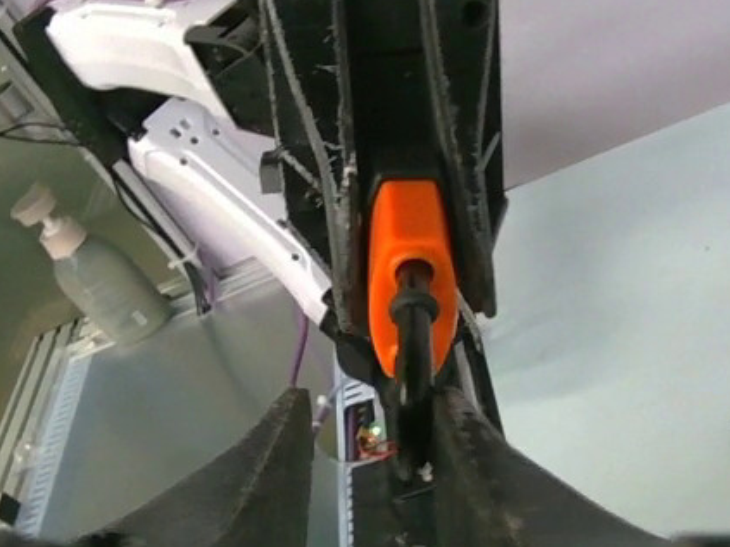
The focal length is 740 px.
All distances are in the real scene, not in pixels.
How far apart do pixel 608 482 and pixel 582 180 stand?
353 mm

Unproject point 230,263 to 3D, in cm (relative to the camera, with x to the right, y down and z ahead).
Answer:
(-16.6, -1.2, 92.2)

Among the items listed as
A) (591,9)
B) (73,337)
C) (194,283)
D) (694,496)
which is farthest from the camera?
(73,337)

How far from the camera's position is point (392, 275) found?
0.545 feet

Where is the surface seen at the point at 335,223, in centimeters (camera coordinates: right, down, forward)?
(-0.8, -1.3, 19.2)

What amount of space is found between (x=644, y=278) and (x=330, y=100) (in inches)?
19.86

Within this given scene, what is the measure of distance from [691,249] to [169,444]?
527 millimetres

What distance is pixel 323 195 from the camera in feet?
0.650

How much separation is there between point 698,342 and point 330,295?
0.932 feet

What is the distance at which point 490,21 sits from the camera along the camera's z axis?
19.9 cm

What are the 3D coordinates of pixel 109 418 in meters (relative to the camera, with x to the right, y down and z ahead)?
(-0.284, 0.162, 0.820)

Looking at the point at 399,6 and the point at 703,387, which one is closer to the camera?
the point at 399,6

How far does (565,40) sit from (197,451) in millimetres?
558

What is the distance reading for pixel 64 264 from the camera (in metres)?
0.827

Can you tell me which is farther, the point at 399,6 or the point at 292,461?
the point at 399,6

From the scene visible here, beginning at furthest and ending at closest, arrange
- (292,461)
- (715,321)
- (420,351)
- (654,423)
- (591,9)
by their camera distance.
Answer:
(591,9)
(715,321)
(654,423)
(420,351)
(292,461)

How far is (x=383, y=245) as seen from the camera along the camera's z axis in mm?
167

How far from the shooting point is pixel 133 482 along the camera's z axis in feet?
2.383

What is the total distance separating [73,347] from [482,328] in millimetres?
566

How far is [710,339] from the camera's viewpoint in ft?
1.836

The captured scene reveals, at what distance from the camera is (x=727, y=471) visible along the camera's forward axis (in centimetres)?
48.0

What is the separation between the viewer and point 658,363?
0.565 m

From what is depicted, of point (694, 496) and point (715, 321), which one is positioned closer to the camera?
point (694, 496)
